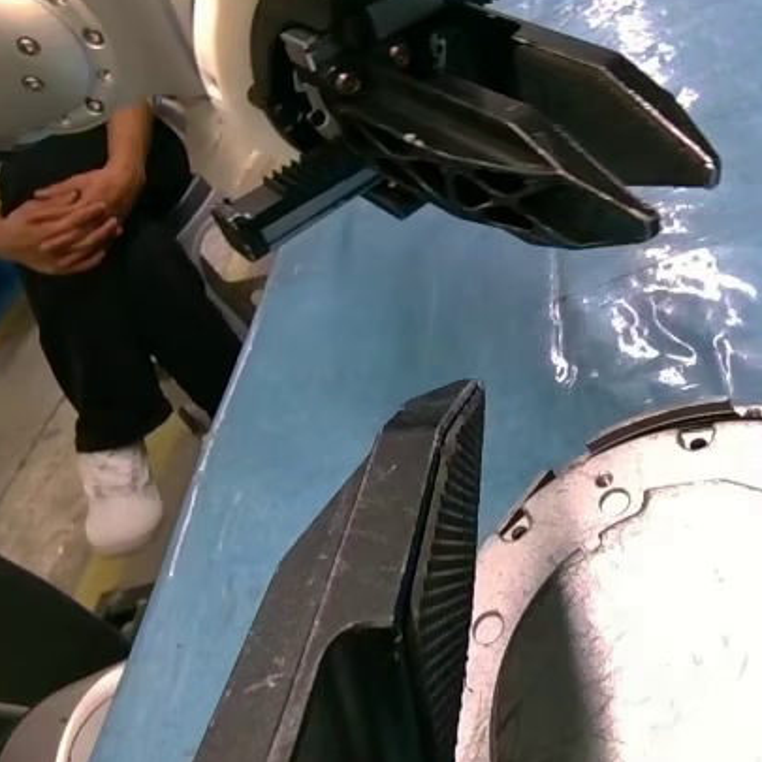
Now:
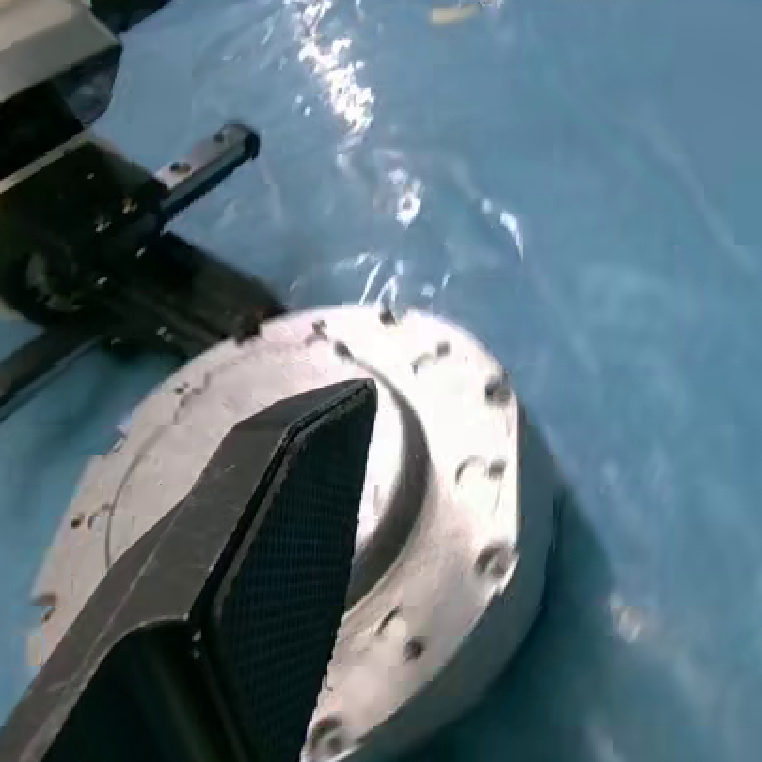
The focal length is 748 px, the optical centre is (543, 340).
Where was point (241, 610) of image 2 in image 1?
on the gripper
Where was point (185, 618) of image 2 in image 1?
on the gripper
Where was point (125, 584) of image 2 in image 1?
on the gripper
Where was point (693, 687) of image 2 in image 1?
out of view
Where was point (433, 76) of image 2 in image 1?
out of view
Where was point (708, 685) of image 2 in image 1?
out of view
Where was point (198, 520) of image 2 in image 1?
on the gripper
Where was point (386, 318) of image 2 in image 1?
moved
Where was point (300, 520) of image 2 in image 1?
on the gripper
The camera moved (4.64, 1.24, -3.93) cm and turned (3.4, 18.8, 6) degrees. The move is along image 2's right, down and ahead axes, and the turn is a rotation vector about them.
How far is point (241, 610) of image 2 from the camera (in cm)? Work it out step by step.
Same point in image 1: it moves with the camera, so can't triangulate
Estimated depth ~ 6.3 cm
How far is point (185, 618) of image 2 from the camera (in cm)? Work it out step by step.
Same point in image 1: it moves with the camera, so can't triangulate
Estimated depth ~ 5.7 cm
